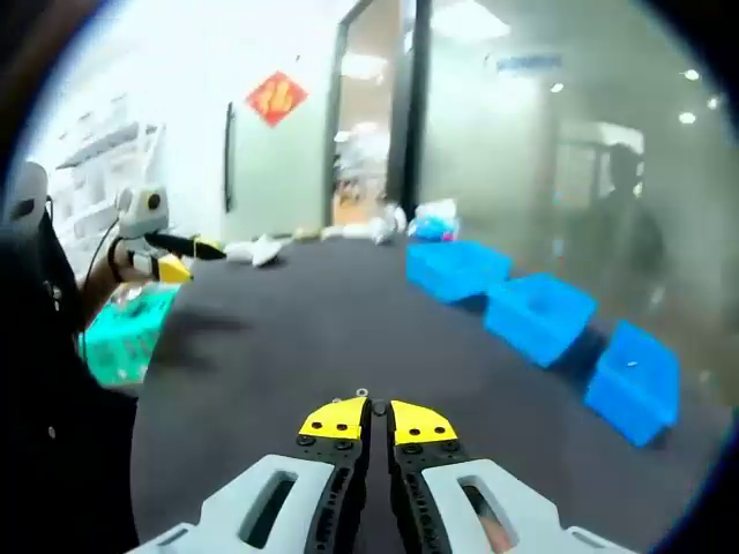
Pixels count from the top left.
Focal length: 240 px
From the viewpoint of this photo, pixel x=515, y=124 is 42.8 centimetres away.
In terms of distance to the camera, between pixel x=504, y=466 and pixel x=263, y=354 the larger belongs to pixel x=263, y=354.
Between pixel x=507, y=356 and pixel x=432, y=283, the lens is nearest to pixel x=507, y=356.
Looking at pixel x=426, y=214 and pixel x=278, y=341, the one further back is pixel x=426, y=214.
